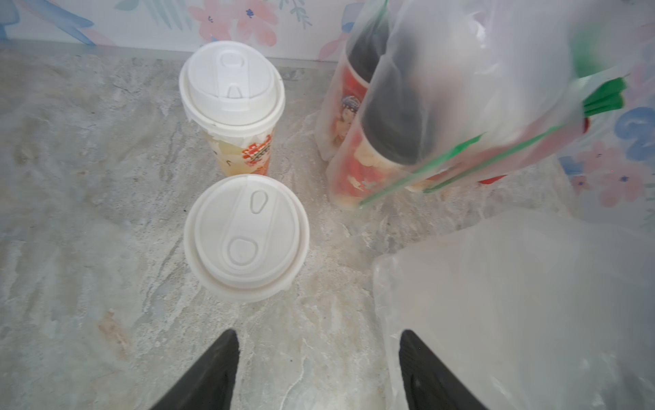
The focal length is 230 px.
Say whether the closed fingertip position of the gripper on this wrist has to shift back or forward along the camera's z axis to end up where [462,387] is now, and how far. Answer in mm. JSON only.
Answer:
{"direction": "back", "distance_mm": 30}

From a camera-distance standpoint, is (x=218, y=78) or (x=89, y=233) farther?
(x=89, y=233)

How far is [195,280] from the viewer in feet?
0.98

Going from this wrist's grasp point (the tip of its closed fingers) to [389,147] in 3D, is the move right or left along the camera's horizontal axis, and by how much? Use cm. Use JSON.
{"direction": "right", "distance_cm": 6.5}

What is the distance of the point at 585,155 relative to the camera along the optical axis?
56.3 cm

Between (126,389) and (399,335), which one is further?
(399,335)

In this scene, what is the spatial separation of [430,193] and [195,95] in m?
0.40

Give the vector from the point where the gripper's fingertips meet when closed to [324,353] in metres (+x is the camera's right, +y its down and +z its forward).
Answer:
(0.003, 0.132, 0.214)

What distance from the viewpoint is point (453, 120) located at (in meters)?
0.17

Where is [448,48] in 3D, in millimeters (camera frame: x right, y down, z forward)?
(81, -96, 147)

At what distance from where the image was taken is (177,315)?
283 mm

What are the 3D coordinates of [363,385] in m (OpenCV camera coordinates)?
(0.056, 0.223, 0.309)

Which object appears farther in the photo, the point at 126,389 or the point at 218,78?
the point at 126,389

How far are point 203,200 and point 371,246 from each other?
27.3cm

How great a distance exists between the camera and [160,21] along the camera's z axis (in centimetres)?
37.5

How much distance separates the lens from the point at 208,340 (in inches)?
11.16

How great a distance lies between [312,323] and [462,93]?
295 mm

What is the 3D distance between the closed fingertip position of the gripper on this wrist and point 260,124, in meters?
0.17

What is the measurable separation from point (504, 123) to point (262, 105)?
0.19 meters

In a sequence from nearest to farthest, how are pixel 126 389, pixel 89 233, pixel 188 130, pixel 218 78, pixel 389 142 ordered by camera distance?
pixel 218 78, pixel 389 142, pixel 126 389, pixel 89 233, pixel 188 130

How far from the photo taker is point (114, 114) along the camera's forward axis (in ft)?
1.11

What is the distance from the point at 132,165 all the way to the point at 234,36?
0.28m

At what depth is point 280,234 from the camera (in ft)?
0.54

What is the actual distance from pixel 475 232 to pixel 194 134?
0.52m

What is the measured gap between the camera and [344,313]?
1.088 ft

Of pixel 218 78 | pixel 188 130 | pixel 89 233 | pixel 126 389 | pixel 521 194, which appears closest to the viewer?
pixel 218 78

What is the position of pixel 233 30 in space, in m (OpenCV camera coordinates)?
(-0.160, -0.299, 0.411)
